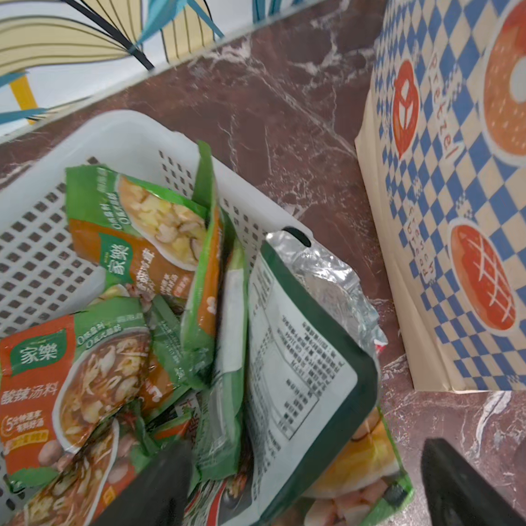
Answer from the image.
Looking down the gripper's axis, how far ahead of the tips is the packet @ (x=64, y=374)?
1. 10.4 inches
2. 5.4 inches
2

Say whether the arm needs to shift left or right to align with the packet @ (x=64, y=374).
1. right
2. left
2

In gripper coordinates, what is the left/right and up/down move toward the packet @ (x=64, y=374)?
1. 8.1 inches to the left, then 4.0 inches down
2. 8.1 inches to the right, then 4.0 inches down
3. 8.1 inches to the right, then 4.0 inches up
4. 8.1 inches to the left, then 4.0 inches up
1

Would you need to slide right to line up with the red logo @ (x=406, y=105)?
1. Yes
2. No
1

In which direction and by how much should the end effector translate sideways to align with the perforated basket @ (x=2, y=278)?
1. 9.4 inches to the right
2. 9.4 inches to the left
2

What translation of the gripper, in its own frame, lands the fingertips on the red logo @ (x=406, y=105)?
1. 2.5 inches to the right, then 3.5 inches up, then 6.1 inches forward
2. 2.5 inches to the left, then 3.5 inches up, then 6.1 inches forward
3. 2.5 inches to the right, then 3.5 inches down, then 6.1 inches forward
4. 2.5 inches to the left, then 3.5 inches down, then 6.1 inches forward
1

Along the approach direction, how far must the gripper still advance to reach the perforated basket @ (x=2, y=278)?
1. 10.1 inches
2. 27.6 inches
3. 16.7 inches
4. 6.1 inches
4

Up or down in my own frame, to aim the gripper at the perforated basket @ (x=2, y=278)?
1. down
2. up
1

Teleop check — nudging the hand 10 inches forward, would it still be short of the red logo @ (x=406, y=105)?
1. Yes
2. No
2

